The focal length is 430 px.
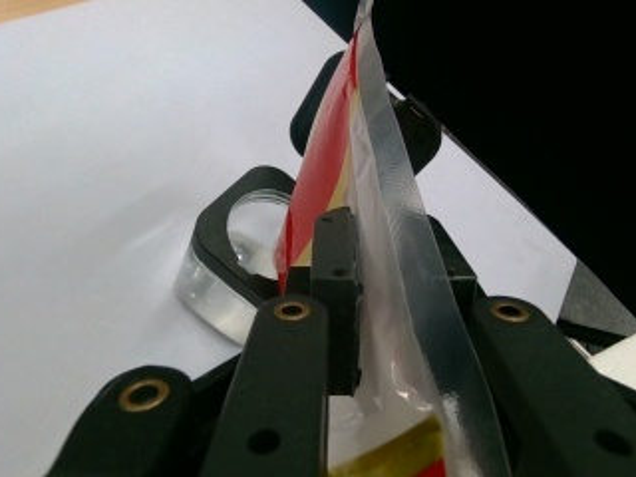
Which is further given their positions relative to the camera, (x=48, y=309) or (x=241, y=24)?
(x=241, y=24)

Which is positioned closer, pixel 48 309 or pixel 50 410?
pixel 50 410

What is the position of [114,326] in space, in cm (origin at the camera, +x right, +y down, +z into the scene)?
(-12.1, 5.3, 26.0)

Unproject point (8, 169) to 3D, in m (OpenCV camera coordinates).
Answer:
(-0.195, -0.043, 0.276)

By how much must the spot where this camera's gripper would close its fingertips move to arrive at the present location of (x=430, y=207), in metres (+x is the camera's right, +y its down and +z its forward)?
(0.097, -0.032, 0.306)

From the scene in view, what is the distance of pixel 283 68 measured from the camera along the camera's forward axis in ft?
1.384

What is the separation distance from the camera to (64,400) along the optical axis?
233 millimetres

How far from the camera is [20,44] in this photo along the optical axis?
321 millimetres

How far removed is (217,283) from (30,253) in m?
0.121

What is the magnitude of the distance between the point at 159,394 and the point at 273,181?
0.198 m

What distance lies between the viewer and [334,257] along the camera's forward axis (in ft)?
0.295

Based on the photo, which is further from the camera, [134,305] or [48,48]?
[48,48]

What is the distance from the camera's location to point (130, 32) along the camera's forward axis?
368 mm

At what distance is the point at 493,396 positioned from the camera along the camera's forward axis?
0.213 ft

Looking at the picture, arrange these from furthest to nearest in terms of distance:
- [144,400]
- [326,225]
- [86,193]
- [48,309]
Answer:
[86,193] → [48,309] → [326,225] → [144,400]

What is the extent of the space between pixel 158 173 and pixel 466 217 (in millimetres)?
291

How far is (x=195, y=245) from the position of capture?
0.723 ft

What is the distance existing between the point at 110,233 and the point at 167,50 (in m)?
0.184

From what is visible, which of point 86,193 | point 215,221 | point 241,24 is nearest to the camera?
point 215,221

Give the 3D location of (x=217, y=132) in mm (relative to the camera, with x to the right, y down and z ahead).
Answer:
(-82, -87, 357)

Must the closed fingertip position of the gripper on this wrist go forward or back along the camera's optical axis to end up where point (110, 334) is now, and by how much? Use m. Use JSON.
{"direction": "forward", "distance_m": 0.145}

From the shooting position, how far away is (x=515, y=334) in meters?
0.069

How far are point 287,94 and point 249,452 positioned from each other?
0.393 m

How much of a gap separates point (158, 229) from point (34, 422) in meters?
0.130

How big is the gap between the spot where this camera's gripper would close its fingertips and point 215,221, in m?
0.132

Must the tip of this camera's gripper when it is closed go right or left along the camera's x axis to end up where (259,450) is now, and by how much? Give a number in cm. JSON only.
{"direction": "left", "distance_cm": 2.0}

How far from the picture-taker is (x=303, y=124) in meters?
0.241
